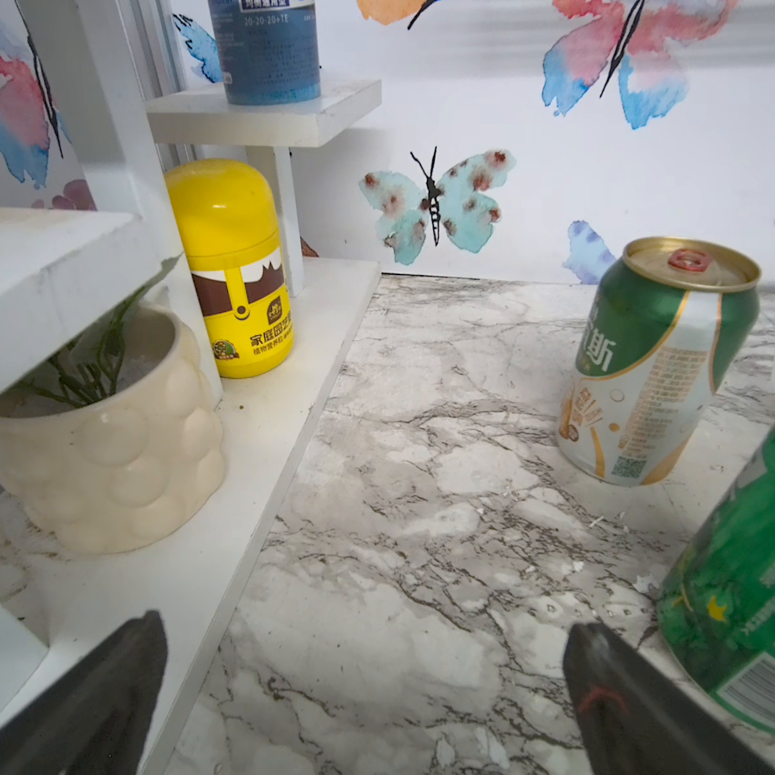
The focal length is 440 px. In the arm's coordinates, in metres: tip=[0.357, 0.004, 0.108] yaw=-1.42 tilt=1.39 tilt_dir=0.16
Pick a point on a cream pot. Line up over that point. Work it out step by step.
Cream pot: at (112, 443)
Where the gripper would land: below the picture
Error right in the picture ≈ -0.099 m
Error up in the picture ≈ 0.081 m
Picture right, in the arm's axes = (cos(yaw), sin(yaw)) = (cos(-1.42), sin(-1.42)) = (0.150, -0.989)
Picture up, in the arm's axes = (-sin(yaw), cos(yaw)) = (0.989, 0.150)
Move = error right × picture right + error up × picture up = -0.099 × (0.150, -0.989) + 0.081 × (0.989, 0.150) = (0.065, 0.110) m
New position = tip + move = (0.357, 0.004) + (0.065, 0.110) = (0.422, 0.114) m
Length of the move = √(0.065² + 0.110²) = 0.128 m
Lined up already (within 0.02 m)? 0.128 ≥ 0.02, so no
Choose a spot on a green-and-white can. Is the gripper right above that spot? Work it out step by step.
Green-and-white can: at (655, 362)
Where the gripper would land: below the picture
Error right in the picture ≈ 0.131 m
Error up in the picture ≈ 0.119 m
Picture right, in the arm's axes = (cos(yaw), sin(yaw)) = (cos(-1.42), sin(-1.42)) = (0.150, -0.989)
Picture up, in the arm's axes = (-sin(yaw), cos(yaw)) = (0.989, 0.150)
Move = error right × picture right + error up × picture up = 0.131 × (0.150, -0.989) + 0.119 × (0.989, 0.150) = (0.137, -0.112) m
New position = tip + move = (0.357, 0.004) + (0.137, -0.112) = (0.494, -0.108) m
Length of the move = √(0.137² + (-0.112)²) = 0.177 m
Lined up (within 0.02 m)? 0.177 ≥ 0.02, so no
